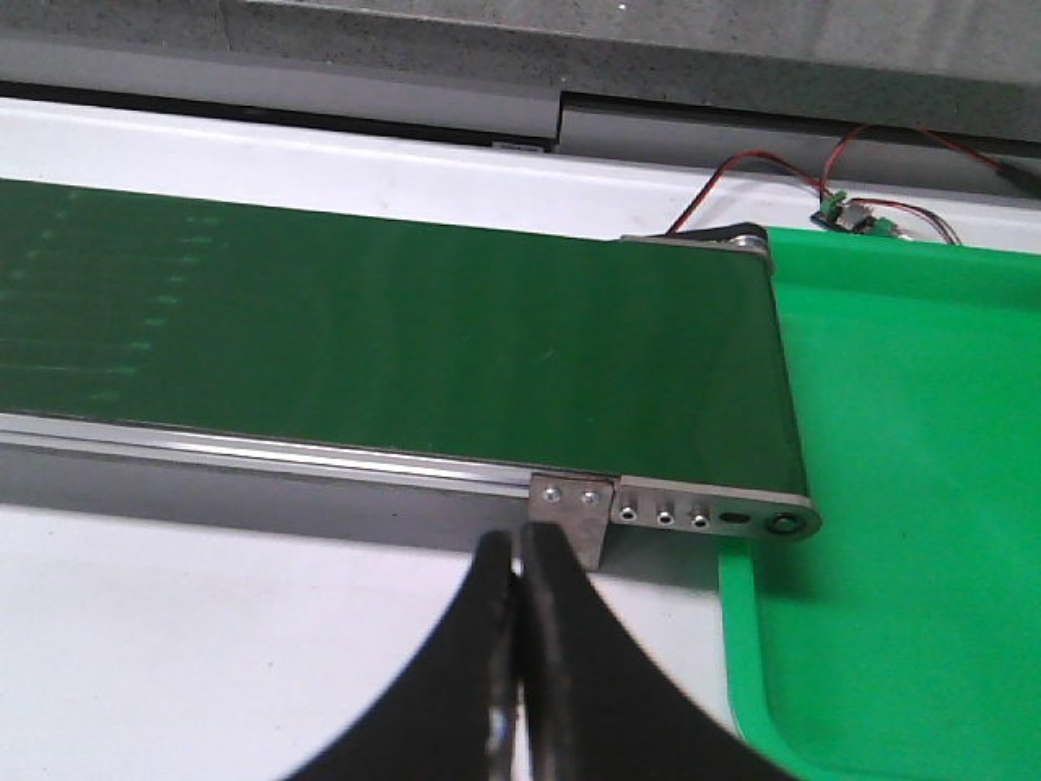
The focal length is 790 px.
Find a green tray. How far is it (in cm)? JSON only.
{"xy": [884, 638], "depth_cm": 33.4}
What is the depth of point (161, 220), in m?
0.390
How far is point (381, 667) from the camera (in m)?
0.332
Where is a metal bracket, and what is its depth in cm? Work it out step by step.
Location: (573, 503)
Edge pixels: (529, 512), (606, 525)
Apparent size = √((606 - 529)² + (525 - 512)²) = 78 px
Physical size ≈ 3.3 cm
Distance from the camera = focal length · physical size / apparent size = 790 · 3.3 / 78 = 33.4 cm
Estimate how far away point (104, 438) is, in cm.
31.6
